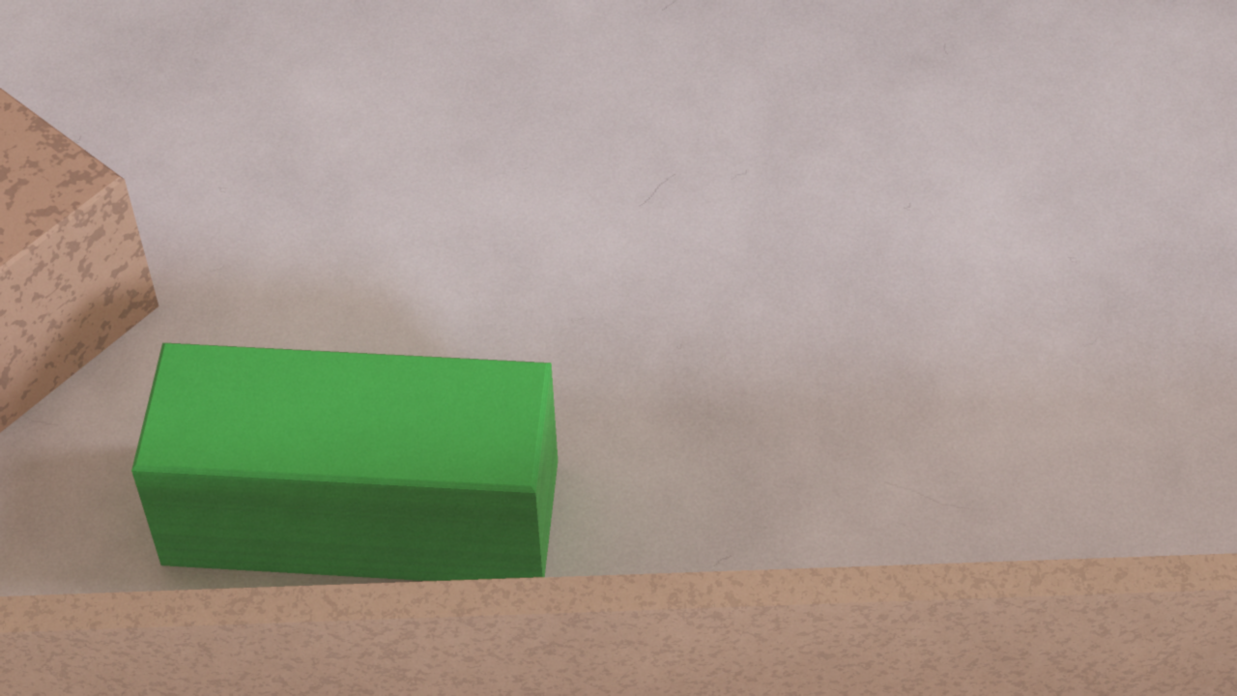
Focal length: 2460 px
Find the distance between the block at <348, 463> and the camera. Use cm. 50.4
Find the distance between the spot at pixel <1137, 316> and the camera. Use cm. 57.2
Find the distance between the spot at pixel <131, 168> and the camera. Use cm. 60.6
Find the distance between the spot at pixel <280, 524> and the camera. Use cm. 51.7
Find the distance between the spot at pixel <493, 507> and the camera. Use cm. 50.5
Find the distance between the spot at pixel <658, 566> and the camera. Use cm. 53.3
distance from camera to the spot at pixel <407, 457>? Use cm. 50.5
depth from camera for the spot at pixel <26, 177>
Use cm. 54.2
